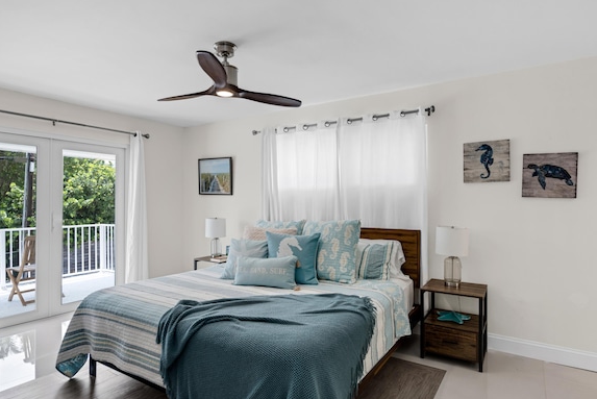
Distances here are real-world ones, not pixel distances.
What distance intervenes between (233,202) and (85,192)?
1.82 meters

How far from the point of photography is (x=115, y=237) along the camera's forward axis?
4755 mm

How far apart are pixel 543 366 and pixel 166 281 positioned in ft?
10.5

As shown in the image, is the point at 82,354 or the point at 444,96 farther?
the point at 444,96

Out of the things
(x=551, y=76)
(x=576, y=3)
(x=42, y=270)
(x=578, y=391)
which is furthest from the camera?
(x=42, y=270)

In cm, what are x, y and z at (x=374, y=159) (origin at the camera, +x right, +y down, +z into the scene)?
(80, -42, 381)

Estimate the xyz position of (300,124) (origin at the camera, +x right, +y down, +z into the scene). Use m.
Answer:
(0.02, -0.90, 4.32)

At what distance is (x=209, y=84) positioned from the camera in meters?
3.52

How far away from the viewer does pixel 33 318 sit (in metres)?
3.95

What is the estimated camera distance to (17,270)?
389 centimetres

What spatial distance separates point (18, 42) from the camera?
2.58 meters

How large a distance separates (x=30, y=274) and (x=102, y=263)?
0.88m

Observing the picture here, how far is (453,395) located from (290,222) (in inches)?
82.6

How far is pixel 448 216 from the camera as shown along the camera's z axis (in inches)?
137

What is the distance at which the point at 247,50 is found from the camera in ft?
8.95

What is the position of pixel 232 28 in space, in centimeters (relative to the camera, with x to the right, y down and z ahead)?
(-43, -113, 238)

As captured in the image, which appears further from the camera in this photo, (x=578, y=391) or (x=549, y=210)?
(x=549, y=210)

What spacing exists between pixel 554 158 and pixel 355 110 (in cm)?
191

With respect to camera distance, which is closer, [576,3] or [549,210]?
[576,3]

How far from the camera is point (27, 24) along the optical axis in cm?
232

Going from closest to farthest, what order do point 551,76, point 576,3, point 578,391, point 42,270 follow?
1. point 576,3
2. point 578,391
3. point 551,76
4. point 42,270

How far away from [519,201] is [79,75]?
406 cm

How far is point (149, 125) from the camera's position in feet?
16.6
